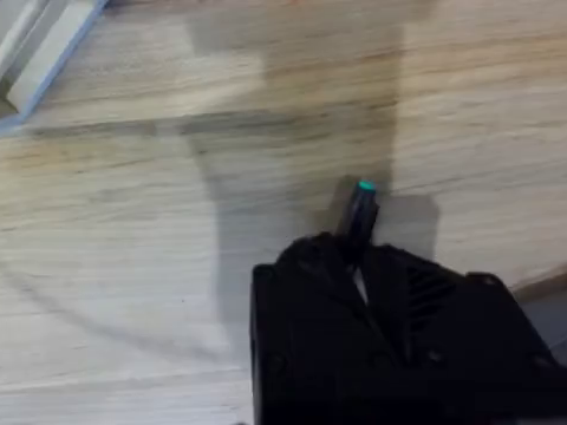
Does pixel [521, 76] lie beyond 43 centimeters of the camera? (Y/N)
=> N
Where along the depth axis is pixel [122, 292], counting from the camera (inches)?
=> Estimated at 8.3 inches.
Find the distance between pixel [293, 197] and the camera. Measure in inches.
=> Looks like 8.0 inches.
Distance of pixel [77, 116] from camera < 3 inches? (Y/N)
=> N
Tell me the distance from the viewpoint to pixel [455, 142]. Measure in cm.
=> Roughly 20.3 centimeters from the viewpoint.
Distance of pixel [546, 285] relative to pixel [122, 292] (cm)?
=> Close to 21.5 centimeters.
